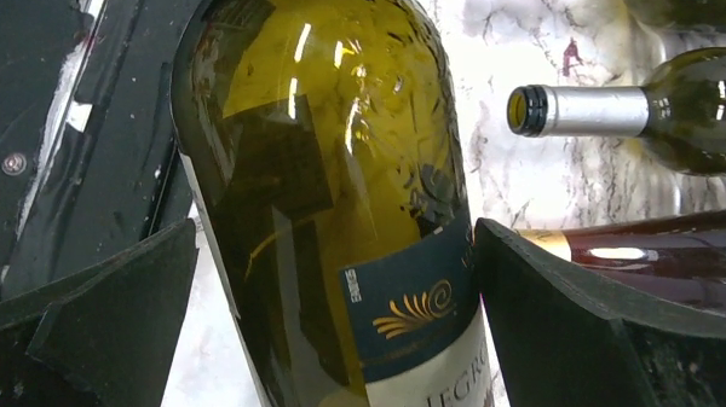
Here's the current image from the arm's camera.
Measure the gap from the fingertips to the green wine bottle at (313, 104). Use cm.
Roughly 6.3cm.

